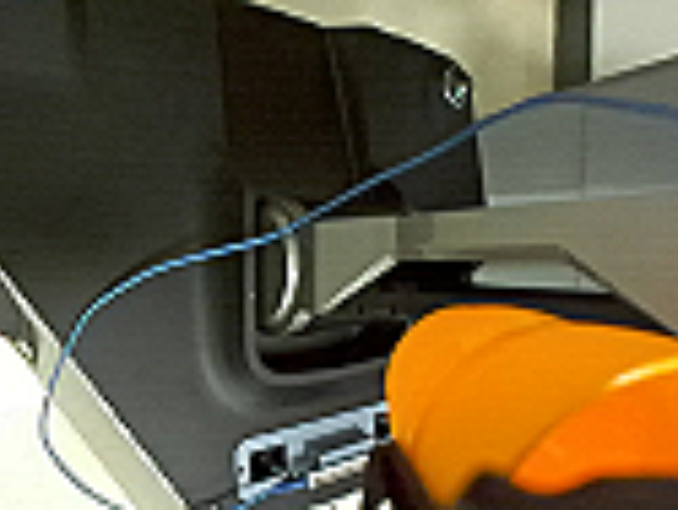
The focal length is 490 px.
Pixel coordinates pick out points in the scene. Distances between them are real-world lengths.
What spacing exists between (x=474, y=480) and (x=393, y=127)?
575mm

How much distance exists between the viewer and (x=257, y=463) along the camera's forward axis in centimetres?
44.6

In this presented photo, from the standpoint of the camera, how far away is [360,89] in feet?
1.989

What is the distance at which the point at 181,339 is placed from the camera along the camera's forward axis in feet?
1.359

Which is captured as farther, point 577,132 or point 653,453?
point 577,132

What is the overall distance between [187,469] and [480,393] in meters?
0.352

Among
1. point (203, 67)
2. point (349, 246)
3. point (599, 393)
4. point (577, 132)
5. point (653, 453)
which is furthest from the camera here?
point (577, 132)

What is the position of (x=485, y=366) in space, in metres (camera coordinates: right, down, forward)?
(0.040, 0.030, 0.135)

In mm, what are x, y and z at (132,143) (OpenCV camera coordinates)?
(-176, -95, 415)

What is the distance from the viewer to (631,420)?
141mm

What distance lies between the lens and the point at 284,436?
0.465 meters

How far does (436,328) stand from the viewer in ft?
0.577

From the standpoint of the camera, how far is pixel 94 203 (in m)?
0.390

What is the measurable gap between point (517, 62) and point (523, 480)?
1.394 metres

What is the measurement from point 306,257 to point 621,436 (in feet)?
0.924

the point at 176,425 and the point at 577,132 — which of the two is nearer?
the point at 176,425

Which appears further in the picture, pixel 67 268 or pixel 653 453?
pixel 67 268

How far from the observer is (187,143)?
441 mm

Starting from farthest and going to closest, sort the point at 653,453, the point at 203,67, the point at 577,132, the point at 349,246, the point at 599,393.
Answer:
the point at 577,132, the point at 203,67, the point at 349,246, the point at 653,453, the point at 599,393

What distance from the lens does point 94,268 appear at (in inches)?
15.07

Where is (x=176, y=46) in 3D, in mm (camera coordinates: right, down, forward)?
(-151, -194, 452)

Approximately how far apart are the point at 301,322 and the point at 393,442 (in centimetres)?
27.4

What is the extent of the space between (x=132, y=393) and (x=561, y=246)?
0.327 meters
